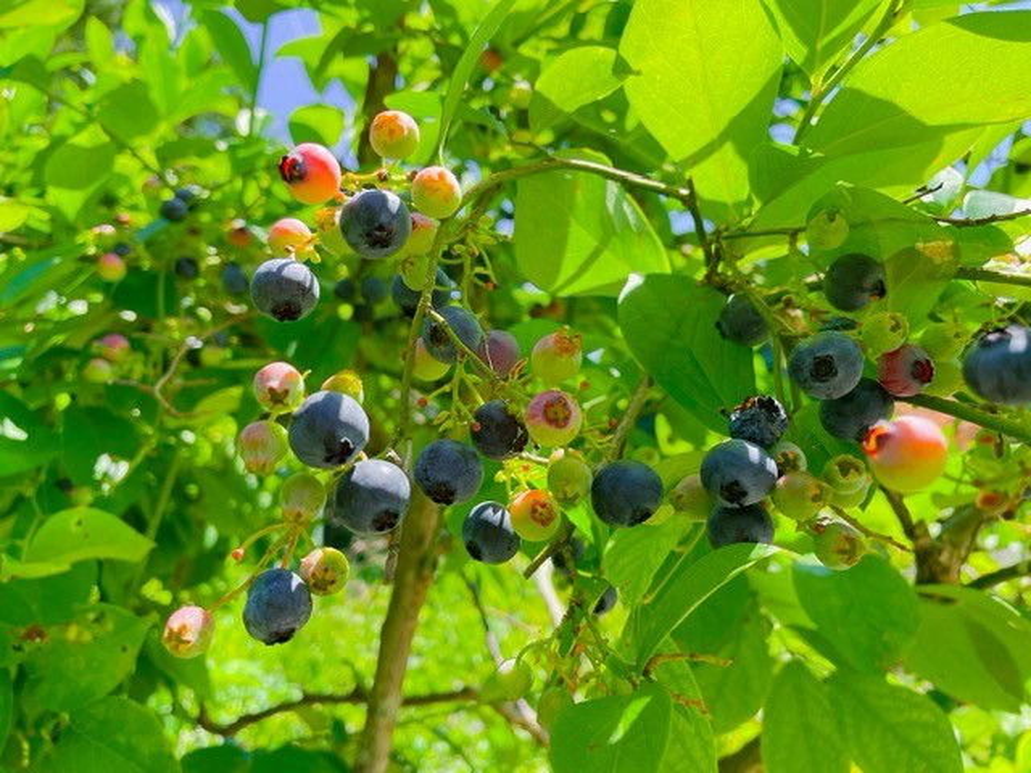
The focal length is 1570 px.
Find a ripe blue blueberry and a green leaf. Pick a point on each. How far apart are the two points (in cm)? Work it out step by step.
Ripe blue blueberry: pixel (327, 430), depth ≈ 28.5 cm
Green leaf: pixel (685, 596), depth ≈ 28.1 cm
Difference in the image plane ≈ 7.1 cm
Depth difference = 28.5 − 28.1 = 0.4 cm
Straight-line distance = √(difference in the image plane² + depth difference²) = √(7.1² + 0.4²) = 7.1 cm
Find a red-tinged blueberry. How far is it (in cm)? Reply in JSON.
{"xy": [907, 453], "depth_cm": 26.3}
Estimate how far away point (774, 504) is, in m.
0.294
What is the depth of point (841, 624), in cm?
31.5
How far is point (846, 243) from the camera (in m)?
0.306
